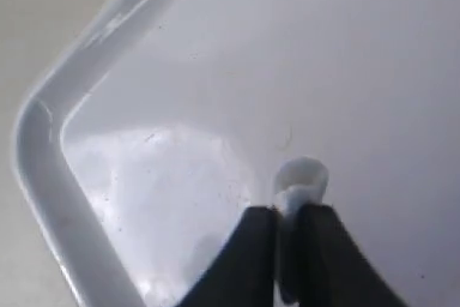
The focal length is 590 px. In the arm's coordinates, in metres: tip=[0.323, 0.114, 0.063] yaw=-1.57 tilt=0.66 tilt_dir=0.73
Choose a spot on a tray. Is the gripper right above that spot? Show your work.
Tray: pixel (449, 8)
Going straight down, the gripper lands at: (399, 217)
Offset right in the image ~ 0.016 m
Offset up in the image ~ 0.069 m
Image right, in the arm's axes = (cos(yaw), sin(yaw)) = (cos(-1.57), sin(-1.57)) = (0.001, -1.000)
Image up, in the arm's axes = (-sin(yaw), cos(yaw)) = (1.000, 0.001)
Move = offset right * image right + offset up * image up = 0.016 * (0.001, -1.000) + 0.069 * (1.000, 0.001) = (0.069, -0.016) m
Goal = tip + move = (0.323, 0.114) + (0.069, -0.016) = (0.392, 0.098) m
Length of the move = sqrt(0.069**2 + (-0.016)**2) = 0.071 m
Lined up (within 0.02 m)? 0.071 >= 0.02, so no
